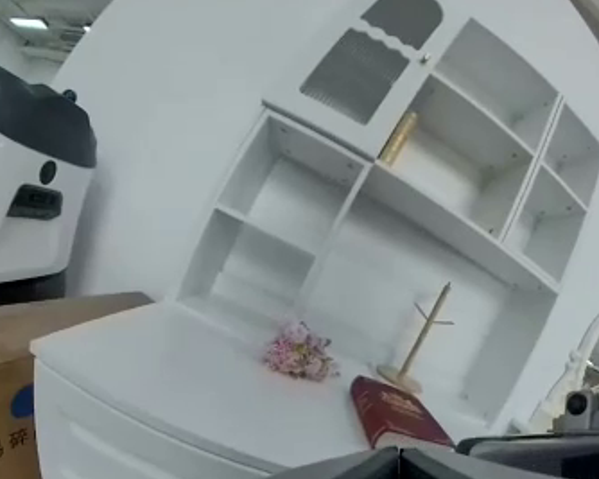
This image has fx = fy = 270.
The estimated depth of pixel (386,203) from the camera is 864 mm.
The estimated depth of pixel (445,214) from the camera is 650 mm.
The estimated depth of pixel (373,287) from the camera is 862 mm.
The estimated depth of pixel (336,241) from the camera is 886 mm.
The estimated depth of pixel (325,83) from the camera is 661 mm.
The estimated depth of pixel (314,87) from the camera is 661 mm.
